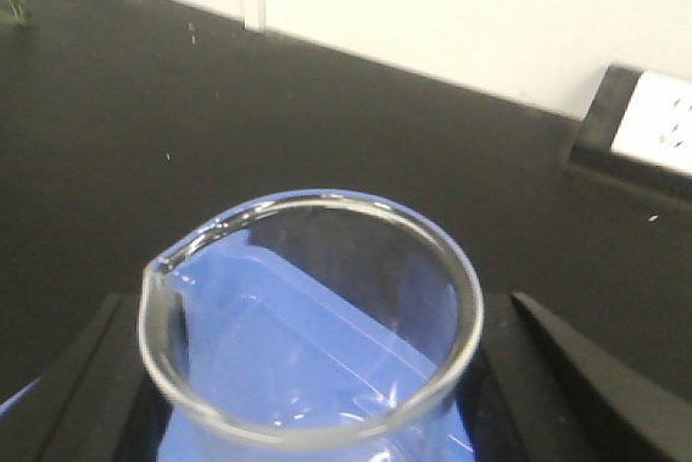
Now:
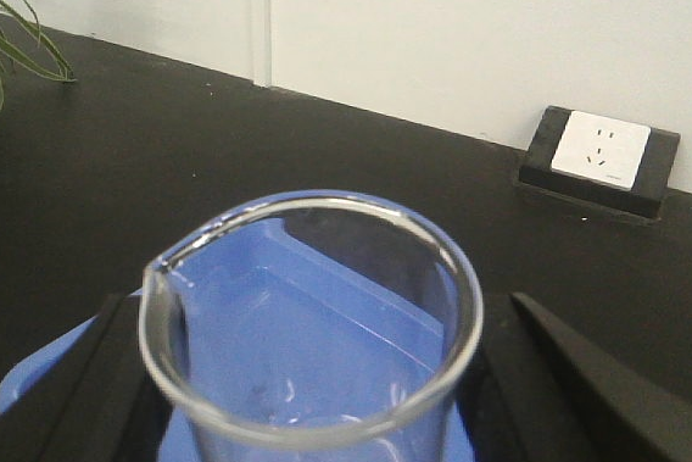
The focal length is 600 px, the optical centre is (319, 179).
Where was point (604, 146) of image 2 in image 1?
[683, 122]
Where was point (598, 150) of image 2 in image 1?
[675, 127]
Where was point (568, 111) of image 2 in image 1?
[637, 73]
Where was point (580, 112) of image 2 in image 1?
[652, 74]
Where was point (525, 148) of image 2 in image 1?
[579, 118]
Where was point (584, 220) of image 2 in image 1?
[653, 218]
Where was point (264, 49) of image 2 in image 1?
out of view
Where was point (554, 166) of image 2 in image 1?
[617, 147]
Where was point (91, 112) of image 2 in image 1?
[48, 65]
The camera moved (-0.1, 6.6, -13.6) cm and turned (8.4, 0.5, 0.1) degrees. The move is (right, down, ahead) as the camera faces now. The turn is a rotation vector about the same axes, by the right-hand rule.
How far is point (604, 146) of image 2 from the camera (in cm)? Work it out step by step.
Same point in image 1: (683, 122)
Lens distortion: small
With the camera's turn undone = (683, 122) rotated by (-8.4, -0.5, -0.1) degrees = (675, 210)
Shift in x = 675 - 604 = 71 px
Pixels from centre = 675 - 319 = 356 px
Depth = (focal length * move right - pixels from centre * move ahead) / shift = (600 * (-0.1) - 356 * (-13.6)) / 71 = (-60 - (-4841.6)) / 71 = 4781.6 / 71 = 67.3 cm
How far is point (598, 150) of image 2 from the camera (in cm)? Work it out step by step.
Same point in image 1: (675, 127)
Lens distortion: small
With the camera's turn undone = (675, 127) rotated by (-8.4, -0.5, -0.1) degrees = (667, 215)
Shift in x = 667 - 598 = 69 px
Pixels from centre = 667 - 319 = 348 px
Depth = (focal length * move right - pixels from centre * move ahead) / shift = (600 * (-0.1) - 348 * (-13.6)) / 69 = (-60 - (-4732.8)) / 69 = 4672.8 / 69 = 67.7 cm
